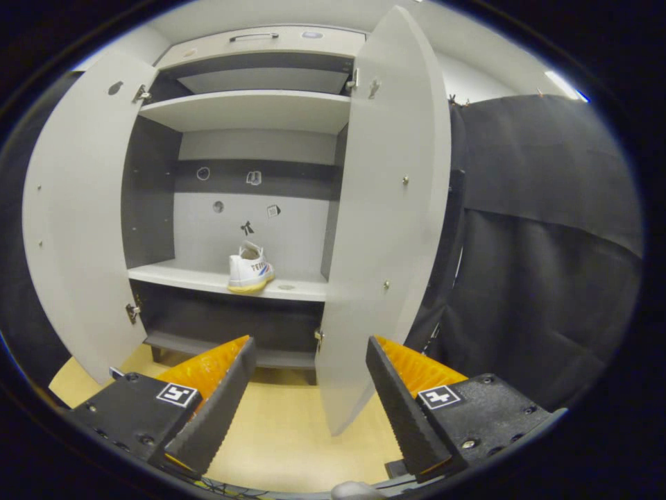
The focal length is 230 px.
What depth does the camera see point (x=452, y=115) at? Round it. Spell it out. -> Eighty-six centimetres
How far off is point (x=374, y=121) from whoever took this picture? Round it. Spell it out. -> Twenty-two centimetres
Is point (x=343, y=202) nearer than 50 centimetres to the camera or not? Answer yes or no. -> Yes
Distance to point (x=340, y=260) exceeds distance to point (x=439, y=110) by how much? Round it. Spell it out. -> Twenty-two centimetres
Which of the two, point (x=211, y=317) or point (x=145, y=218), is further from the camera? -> Point (x=211, y=317)
